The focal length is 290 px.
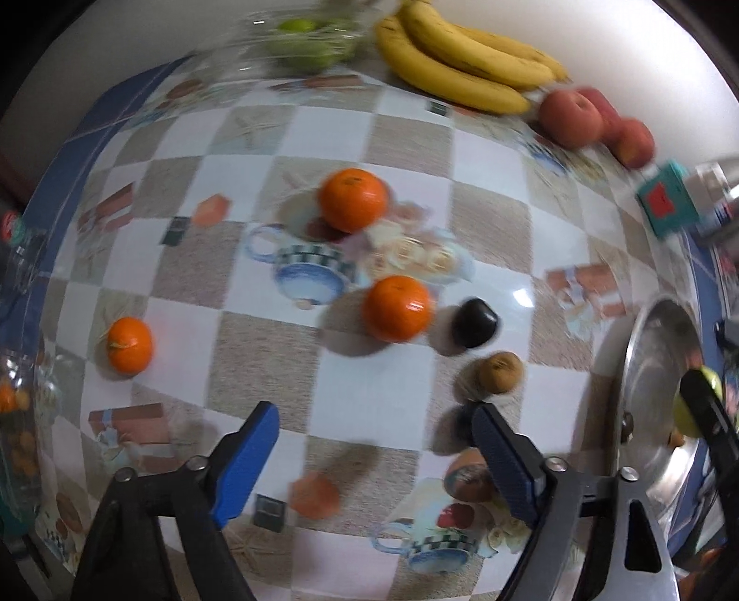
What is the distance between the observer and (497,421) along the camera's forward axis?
8.9 cm

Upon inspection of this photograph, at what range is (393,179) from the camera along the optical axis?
189 mm

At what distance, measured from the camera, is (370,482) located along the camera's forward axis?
0.139 meters

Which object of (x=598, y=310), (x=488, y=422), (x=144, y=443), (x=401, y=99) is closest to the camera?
(x=488, y=422)

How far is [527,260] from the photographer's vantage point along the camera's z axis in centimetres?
18.1

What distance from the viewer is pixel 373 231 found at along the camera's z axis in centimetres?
17.9

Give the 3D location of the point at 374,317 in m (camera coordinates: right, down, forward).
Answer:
(0.003, 0.008, 0.140)

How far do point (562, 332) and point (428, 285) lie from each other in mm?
107

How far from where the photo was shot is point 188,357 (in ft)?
0.494

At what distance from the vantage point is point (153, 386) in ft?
0.469

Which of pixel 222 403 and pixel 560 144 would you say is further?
pixel 560 144

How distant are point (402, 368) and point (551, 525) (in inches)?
4.79

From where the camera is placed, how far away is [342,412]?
14.9 centimetres

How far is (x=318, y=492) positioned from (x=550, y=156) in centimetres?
33.9

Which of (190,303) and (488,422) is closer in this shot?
(488,422)

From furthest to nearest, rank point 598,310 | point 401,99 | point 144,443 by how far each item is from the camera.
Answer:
point 401,99
point 598,310
point 144,443

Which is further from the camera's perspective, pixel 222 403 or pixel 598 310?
pixel 598 310

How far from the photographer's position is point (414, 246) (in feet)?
0.583

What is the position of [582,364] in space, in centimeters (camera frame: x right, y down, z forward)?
(16.0, 4.4, 16.6)

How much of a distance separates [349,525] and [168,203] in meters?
0.263

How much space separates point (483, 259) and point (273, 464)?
0.602ft

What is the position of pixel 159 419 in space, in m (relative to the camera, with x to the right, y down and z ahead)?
(-0.138, 0.074, 0.137)

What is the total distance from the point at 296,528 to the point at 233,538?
0.048 metres
